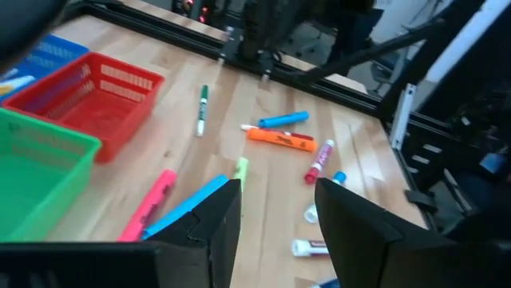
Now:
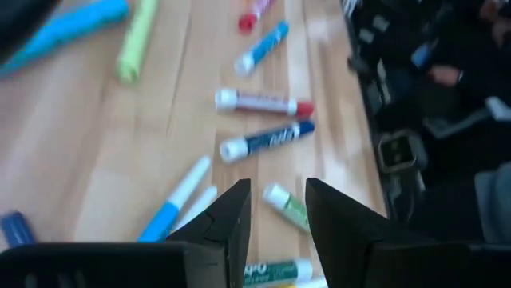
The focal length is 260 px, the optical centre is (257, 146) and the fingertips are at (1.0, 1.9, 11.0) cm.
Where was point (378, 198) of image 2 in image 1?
out of view
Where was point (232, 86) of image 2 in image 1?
[305, 236]
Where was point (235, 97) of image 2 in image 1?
[309, 246]
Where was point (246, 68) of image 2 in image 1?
[314, 216]
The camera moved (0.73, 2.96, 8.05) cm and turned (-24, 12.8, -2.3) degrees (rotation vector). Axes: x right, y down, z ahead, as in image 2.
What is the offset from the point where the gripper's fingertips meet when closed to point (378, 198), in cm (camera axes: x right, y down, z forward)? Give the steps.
Same point in image 1: out of view, so can't triangulate
Estimated depth ≈ 32.6 cm
Right of the camera ≈ 15.4 cm
Down from the camera ≈ 6.5 cm
From the fingertips = (right, down, depth) − fingertips = (15.4, 6.5, 32.6) − (1.0, 1.9, 11.0) = (14.4, 4.6, 21.6) cm
Between the fingers? no
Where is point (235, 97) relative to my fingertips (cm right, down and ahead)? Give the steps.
Same point in image 1: (309, 246)
Lens distortion: small
Without the rotation = (309, 246) rotated by (24, -12.8, 2.3) degrees = (246, 132)
Disparity in y = 132 − 97 = 35 px
Pixels from centre = 132 − 146 = -14 px
Depth = (focal length × move down − pixels from centre × move ahead) ÷ disparity = (260 × 2.96 − (-14) × 8.05) ÷ 35 = (769.6 − (-112.7)) ÷ 35 = 882.3 ÷ 35 = 25.2 cm
Right of the camera = (x − centre x) × depth ÷ focal length = (235 − 257) × 25.2 ÷ 260 = -2.1 cm
Down from the camera = (y − centre y) × depth ÷ focal length = (97 − 146) × 25.2 ÷ 260 = -4.7 cm
From the fingertips = (right, down, depth) − fingertips = (-2.1, -4.7, 25.2) − (1.0, 1.9, 11.0) = (-3.1, -6.6, 14.2) cm
Between the fingers? no
